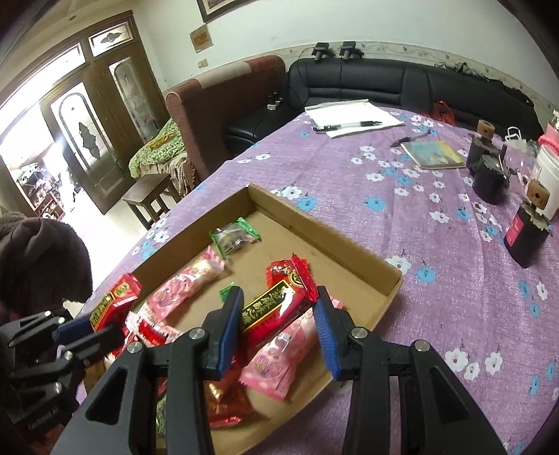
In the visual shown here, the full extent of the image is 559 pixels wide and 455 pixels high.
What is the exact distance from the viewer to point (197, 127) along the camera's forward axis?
108.1cm

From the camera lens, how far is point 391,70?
849mm

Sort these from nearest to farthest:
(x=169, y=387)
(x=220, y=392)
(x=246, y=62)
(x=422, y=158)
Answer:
1. (x=169, y=387)
2. (x=220, y=392)
3. (x=422, y=158)
4. (x=246, y=62)

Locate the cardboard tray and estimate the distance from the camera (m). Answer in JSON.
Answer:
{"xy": [353, 249], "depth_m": 0.170}

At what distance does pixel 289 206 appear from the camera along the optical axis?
215 millimetres

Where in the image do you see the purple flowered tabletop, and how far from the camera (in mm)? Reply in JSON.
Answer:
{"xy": [402, 175], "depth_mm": 270}

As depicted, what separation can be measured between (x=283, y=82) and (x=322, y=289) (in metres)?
1.675

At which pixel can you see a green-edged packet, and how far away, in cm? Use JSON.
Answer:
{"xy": [236, 236], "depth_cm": 23.2}

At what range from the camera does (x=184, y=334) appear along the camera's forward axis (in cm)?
7.5

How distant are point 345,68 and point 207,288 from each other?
4.687ft

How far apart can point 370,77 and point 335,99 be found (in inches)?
11.19

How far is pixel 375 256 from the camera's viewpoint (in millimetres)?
157

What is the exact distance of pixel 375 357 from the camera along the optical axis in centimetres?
6.1

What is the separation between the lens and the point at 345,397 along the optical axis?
123mm

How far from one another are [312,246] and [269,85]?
1573 millimetres

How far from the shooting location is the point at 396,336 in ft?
0.474

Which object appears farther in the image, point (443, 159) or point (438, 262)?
point (443, 159)

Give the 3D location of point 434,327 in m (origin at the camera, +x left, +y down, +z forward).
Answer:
(-0.136, 0.079, 0.137)

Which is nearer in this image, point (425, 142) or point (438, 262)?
point (438, 262)

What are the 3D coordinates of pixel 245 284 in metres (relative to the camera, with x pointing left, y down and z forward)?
(0.032, 0.048, 0.207)
